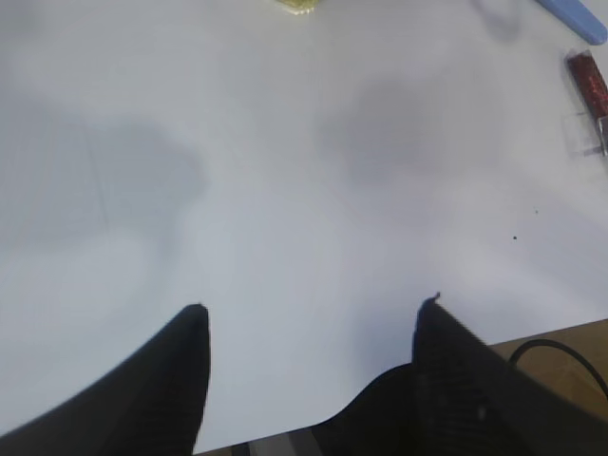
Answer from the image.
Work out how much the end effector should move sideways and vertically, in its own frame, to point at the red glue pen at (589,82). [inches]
It's 7.5 inches to the right and 1.6 inches up.
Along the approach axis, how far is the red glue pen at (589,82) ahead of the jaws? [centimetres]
That'd be 23.0 centimetres.
